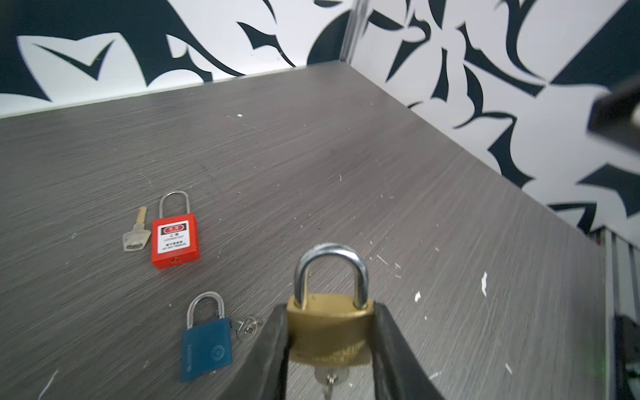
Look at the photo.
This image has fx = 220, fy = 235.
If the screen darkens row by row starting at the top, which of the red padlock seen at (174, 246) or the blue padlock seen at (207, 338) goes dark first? The red padlock.
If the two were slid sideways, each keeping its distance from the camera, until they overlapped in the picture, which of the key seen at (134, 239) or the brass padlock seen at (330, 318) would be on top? The brass padlock.
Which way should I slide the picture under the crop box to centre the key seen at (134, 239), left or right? Right.
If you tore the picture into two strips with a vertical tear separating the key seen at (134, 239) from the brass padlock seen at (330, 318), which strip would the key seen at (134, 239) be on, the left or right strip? Left.
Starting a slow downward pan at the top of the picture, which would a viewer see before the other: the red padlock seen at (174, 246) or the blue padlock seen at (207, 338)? The red padlock.
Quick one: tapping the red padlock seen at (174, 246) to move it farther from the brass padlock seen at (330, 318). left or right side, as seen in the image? Right.
